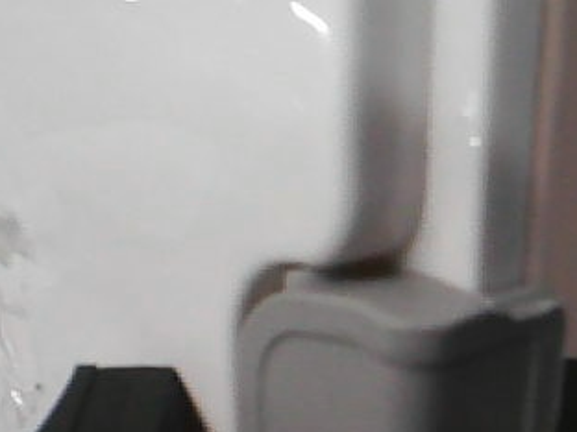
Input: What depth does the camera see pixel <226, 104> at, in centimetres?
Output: I'd say 9.4 centimetres.
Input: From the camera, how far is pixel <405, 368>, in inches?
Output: Close to 3.1 inches.
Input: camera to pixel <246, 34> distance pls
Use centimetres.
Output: It's roughly 8.8 centimetres from the lens.
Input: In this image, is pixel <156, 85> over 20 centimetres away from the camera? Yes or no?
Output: No
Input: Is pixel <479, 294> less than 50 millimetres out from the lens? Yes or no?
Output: No
